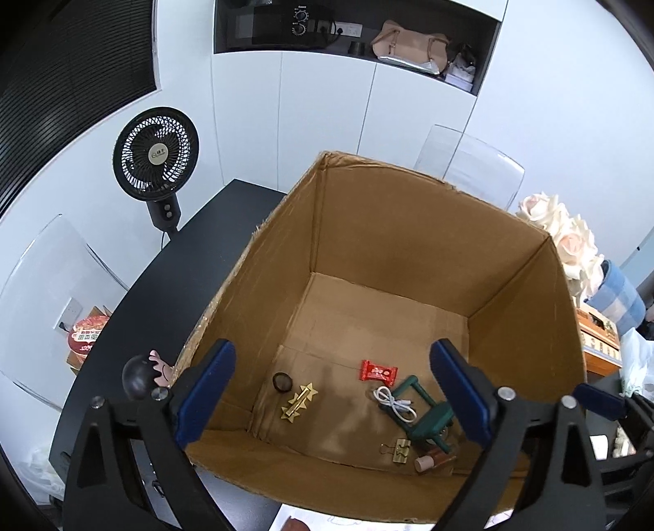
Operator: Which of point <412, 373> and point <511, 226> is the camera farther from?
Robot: point <412, 373>
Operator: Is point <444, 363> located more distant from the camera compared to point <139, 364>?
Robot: nope
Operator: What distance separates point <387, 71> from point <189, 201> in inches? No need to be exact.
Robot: 53
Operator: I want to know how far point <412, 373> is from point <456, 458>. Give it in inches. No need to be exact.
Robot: 6
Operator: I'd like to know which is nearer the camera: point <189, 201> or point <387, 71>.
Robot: point <387, 71>
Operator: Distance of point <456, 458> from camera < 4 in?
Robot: nope
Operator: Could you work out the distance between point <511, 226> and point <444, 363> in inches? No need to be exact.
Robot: 9
